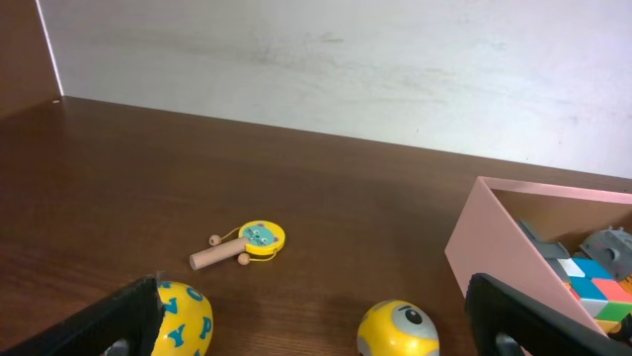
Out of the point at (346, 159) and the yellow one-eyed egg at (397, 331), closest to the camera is the yellow one-eyed egg at (397, 331).
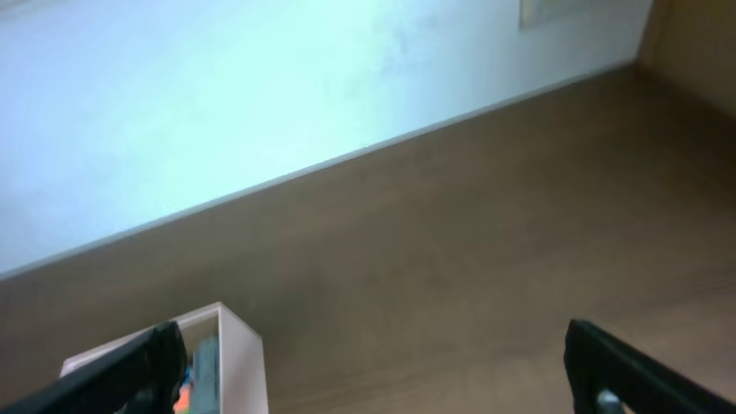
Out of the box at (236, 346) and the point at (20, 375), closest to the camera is the box at (236, 346).
